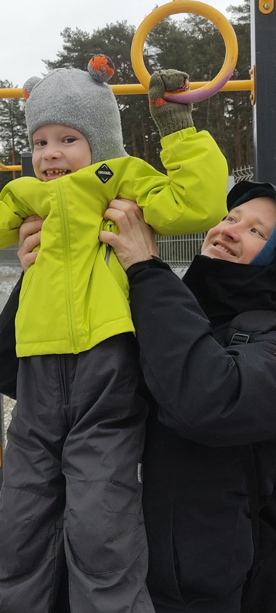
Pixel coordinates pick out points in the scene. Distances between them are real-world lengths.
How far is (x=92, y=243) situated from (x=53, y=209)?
4.6 inches

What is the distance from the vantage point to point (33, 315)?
1.34 m

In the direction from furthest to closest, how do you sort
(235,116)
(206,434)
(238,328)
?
(235,116), (238,328), (206,434)

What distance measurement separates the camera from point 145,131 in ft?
54.5

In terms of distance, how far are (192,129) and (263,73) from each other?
0.94m

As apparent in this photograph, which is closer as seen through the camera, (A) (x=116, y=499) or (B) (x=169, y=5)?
(A) (x=116, y=499)

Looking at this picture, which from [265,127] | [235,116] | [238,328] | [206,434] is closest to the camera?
[206,434]

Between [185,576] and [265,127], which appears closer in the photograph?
[185,576]

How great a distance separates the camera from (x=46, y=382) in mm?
1318

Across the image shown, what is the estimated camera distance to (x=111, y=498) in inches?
47.3

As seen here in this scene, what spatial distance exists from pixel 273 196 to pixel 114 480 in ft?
2.36

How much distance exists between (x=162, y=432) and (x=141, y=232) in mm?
431

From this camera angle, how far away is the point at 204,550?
1224mm

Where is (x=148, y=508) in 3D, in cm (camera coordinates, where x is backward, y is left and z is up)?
(-127, -2, -40)

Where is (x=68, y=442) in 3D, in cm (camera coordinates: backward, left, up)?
(-128, 14, -28)

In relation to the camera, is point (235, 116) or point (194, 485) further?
point (235, 116)

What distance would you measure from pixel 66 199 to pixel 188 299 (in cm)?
37

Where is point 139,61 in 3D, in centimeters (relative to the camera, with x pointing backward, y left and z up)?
(-163, 0, 66)

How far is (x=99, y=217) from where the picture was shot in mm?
1392

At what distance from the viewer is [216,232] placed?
1.44 meters

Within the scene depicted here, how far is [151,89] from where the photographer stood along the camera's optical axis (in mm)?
1330

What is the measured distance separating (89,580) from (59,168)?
0.89 m

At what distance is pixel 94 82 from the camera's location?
1.50 m
